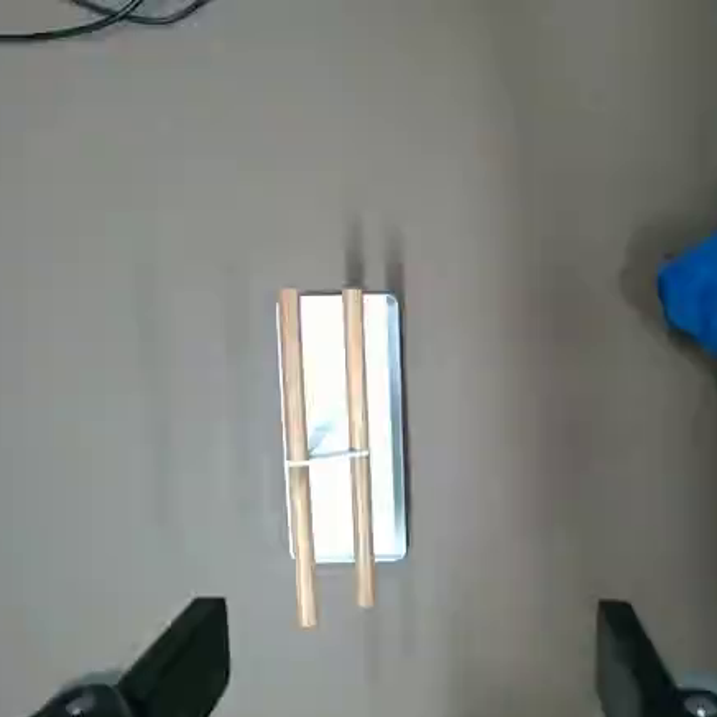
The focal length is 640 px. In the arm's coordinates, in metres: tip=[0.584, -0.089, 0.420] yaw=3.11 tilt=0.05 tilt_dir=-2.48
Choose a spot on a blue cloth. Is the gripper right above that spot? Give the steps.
Blue cloth: at (716, 296)
Going straight down, the gripper lands at: (431, 415)
Offset right in the image ~ 0.232 m
Offset up in the image ~ 0.102 m
Image right, in the arm's axes = (cos(yaw), sin(yaw)) = (cos(3.11), sin(3.11)) = (-1.000, 0.032)
Image up, in the arm's axes = (-sin(yaw), cos(yaw)) = (-0.032, -1.000)
Move = offset right * image right + offset up * image up = 0.232 * (-1.000, 0.032) + 0.102 * (-0.032, -1.000) = (-0.235, -0.095) m
Target = tip + move = (0.584, -0.089) + (-0.235, -0.095) = (0.349, -0.184) m
Distance to move = sqrt((-0.235)**2 + (-0.095)**2) = 0.253 m
Lined up (within 0.02 m)? 0.253 >= 0.02, so no
